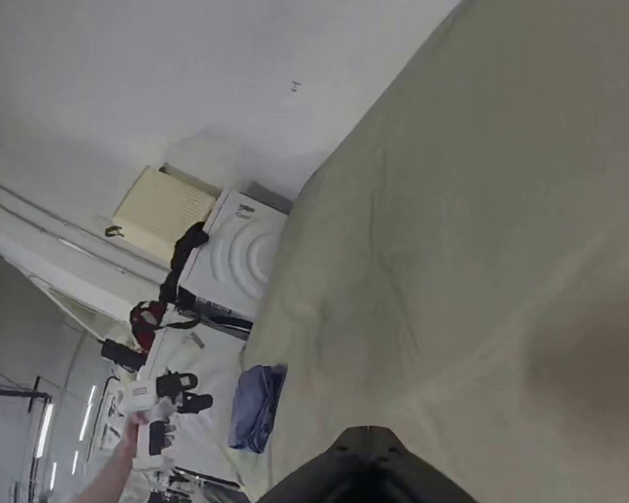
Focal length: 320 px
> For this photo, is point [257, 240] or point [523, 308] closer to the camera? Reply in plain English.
Of point [257, 240] and point [523, 308], the one in front from the camera's view is point [523, 308].
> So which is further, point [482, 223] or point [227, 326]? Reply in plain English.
Between point [482, 223] and point [227, 326], the greater distance from the camera belongs to point [227, 326].
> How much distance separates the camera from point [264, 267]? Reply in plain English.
The z-distance from the camera to point [264, 267] is 1447mm.
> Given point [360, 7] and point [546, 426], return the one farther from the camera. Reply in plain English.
Between point [360, 7] and point [546, 426], the more distant from the lens is point [360, 7].
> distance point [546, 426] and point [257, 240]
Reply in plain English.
The vector from point [546, 426] to point [257, 240] has a length of 1429mm.
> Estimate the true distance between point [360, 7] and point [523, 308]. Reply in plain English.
The vector from point [360, 7] to point [523, 308] has a length of 1040mm.
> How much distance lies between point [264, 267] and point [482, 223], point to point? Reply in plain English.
distance from point [264, 267] to point [482, 223] is roughly 1257mm
